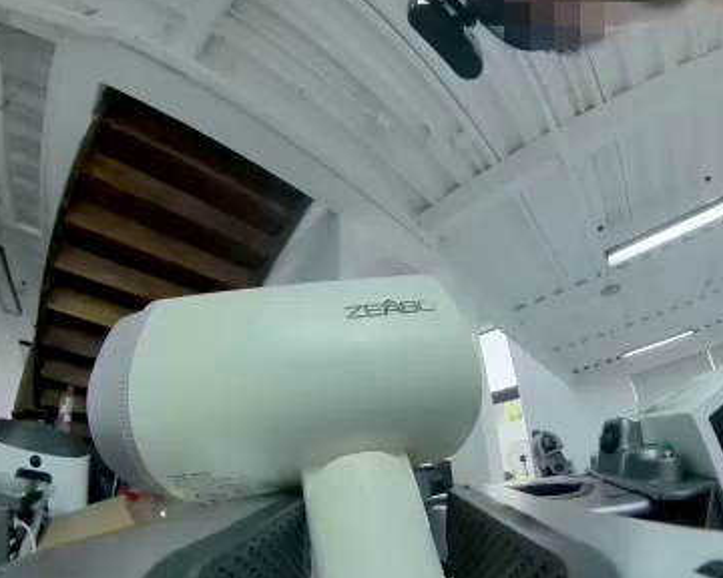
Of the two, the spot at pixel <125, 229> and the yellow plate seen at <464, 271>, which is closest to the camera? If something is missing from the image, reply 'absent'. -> absent
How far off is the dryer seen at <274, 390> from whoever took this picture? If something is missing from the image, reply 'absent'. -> 8 cm
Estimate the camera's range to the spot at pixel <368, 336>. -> 9 cm
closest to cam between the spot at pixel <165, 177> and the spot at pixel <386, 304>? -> the spot at pixel <386, 304>
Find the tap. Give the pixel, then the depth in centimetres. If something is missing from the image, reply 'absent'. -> absent
